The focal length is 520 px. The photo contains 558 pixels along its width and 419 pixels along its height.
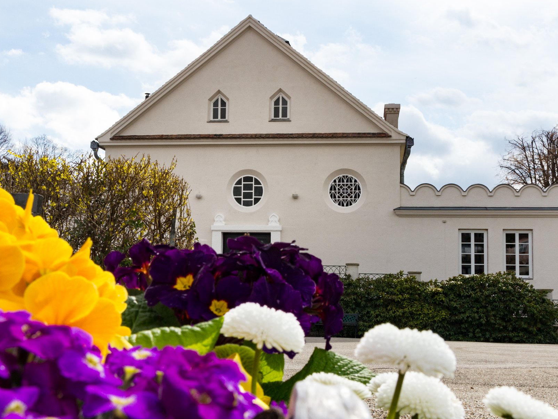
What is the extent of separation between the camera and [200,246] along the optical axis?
141cm

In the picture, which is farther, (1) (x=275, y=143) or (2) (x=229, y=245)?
(1) (x=275, y=143)

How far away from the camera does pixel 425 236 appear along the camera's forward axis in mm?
17782

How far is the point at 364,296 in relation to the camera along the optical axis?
15.2 m

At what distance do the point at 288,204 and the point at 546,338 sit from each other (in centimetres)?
884

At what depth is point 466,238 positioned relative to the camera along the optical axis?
708 inches

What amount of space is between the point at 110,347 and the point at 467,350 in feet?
35.5

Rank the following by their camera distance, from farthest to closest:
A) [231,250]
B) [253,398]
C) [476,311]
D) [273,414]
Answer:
[476,311] → [231,250] → [253,398] → [273,414]

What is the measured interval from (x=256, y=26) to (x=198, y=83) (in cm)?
301

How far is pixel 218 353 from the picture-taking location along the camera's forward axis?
1.08 m

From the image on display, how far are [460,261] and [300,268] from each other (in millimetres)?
17484

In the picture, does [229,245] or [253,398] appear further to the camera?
[229,245]

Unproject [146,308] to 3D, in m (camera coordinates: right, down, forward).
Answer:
(-0.33, 0.25, 1.30)

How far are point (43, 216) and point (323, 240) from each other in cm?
1025

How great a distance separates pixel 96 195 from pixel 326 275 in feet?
31.8

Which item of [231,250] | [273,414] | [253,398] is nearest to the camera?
[273,414]

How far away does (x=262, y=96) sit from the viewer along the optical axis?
18.9m

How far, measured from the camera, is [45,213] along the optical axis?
10.1 m

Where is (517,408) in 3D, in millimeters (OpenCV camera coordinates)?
(405, 338, 894)

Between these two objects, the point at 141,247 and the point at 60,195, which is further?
the point at 60,195

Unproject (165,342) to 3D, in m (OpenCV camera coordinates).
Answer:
(-0.21, 0.25, 0.97)

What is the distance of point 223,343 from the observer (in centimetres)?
124

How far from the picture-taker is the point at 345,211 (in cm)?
1814
